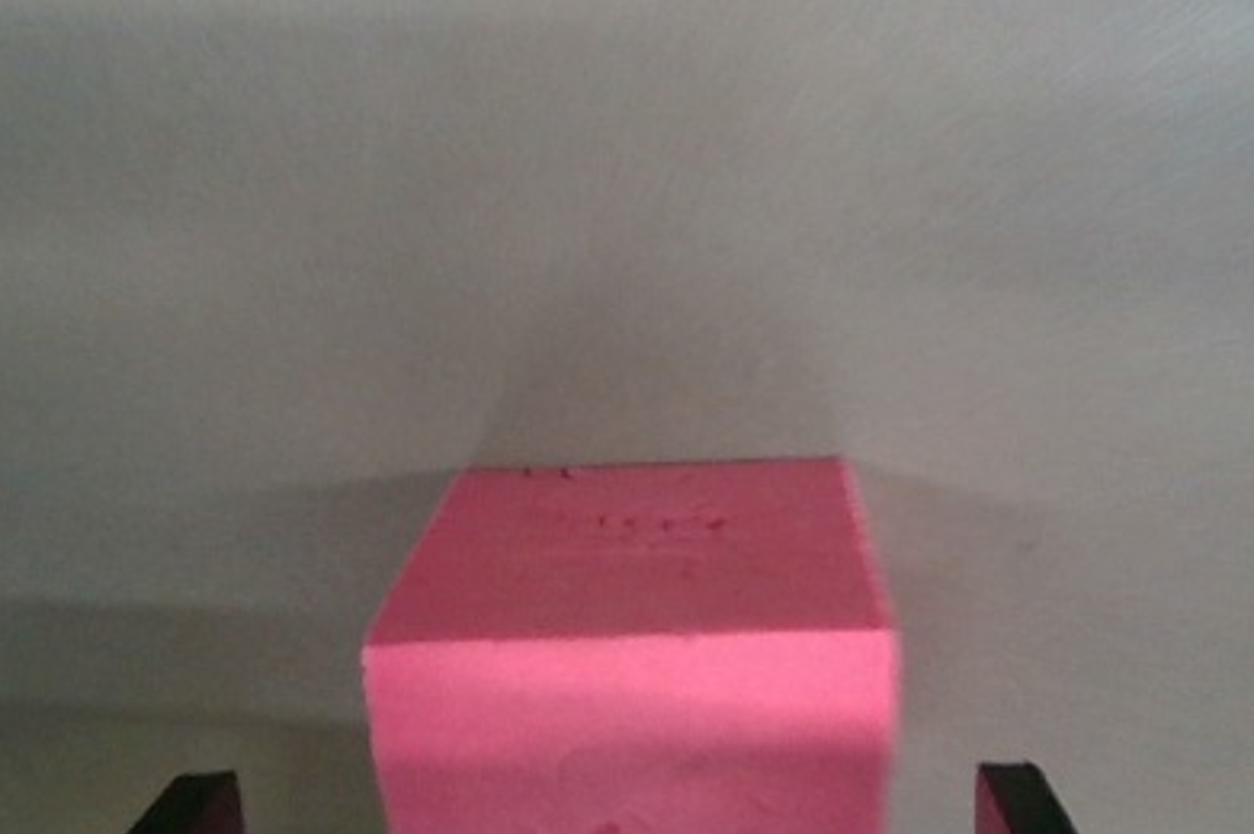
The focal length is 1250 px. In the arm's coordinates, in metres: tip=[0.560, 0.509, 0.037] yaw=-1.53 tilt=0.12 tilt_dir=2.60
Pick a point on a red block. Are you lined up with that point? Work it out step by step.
Red block: pixel (633, 768)
Where the gripper would land: (612, 790)
Error right in the picture ≈ 0.006 m
Error up in the picture ≈ 0.018 m
Picture right, in the arm's axes = (cos(yaw), sin(yaw)) = (cos(-1.53), sin(-1.53)) = (0.041, -0.999)
Picture up, in the arm's axes = (-sin(yaw), cos(yaw)) = (0.999, 0.041)
Move = error right × picture right + error up × picture up = 0.006 × (0.041, -0.999) + 0.018 × (0.999, 0.041) = (0.018, -0.005) m
New position = tip + move = (0.560, 0.509) + (0.018, -0.005) = (0.578, 0.504) m
Length of the move = √(0.018² + (-0.005)²) = 0.019 m
Lined up (within 0.02 m)? 0.019 < 0.02, so yes
